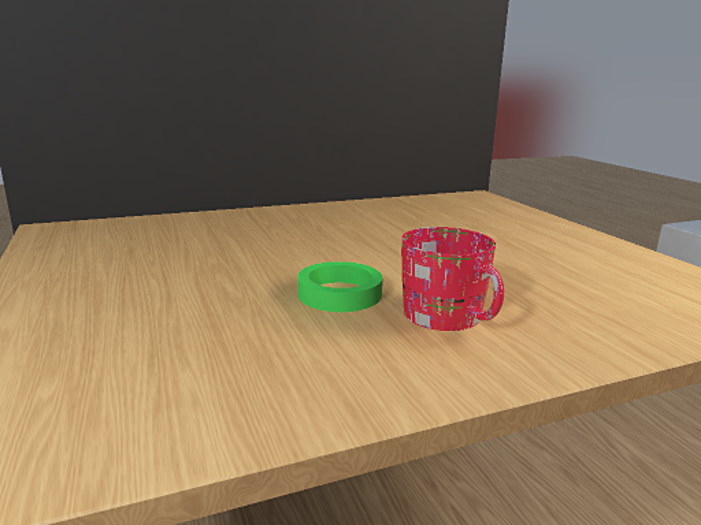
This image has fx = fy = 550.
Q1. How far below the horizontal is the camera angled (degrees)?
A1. 20°

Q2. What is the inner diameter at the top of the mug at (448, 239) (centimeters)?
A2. 9.4 cm

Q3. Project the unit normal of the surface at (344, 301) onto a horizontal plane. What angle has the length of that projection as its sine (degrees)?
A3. 90°

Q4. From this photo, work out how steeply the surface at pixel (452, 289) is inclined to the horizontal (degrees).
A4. 85°

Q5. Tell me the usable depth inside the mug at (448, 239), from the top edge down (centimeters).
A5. 8.4 cm

